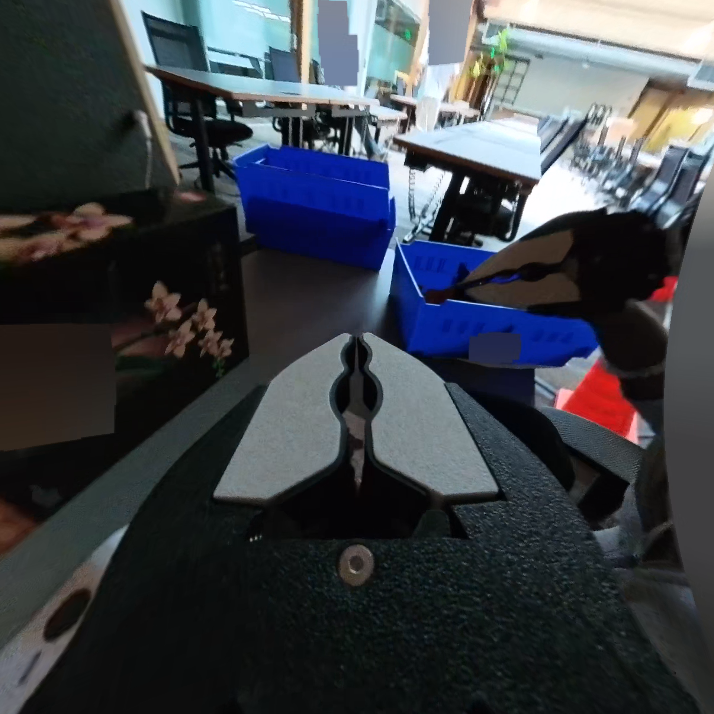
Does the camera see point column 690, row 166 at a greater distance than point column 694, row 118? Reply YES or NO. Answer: NO.
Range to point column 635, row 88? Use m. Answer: 4.77
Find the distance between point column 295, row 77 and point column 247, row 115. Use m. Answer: 1.89
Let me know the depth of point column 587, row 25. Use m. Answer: 4.55
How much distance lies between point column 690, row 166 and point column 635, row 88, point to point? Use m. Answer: 3.85
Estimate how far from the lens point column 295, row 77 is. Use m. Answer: 3.23
